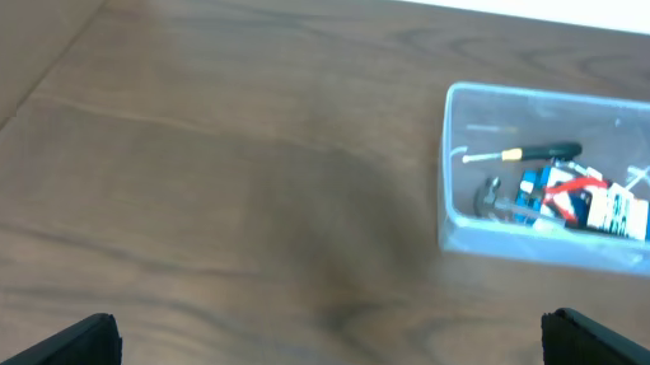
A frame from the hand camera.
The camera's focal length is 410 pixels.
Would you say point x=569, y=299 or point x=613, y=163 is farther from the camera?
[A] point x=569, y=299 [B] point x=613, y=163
B
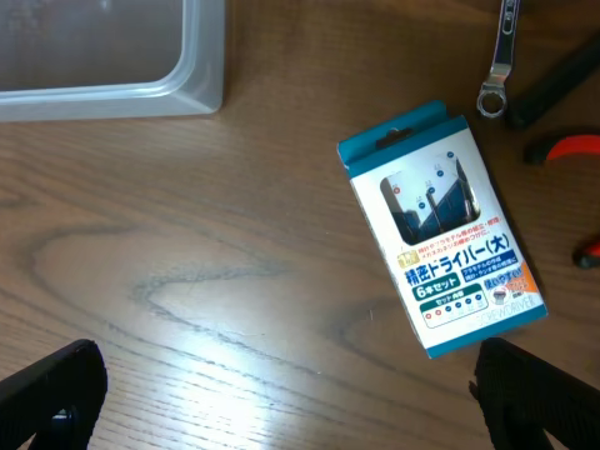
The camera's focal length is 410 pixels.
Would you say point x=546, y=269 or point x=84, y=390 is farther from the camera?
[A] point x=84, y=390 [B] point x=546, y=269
B
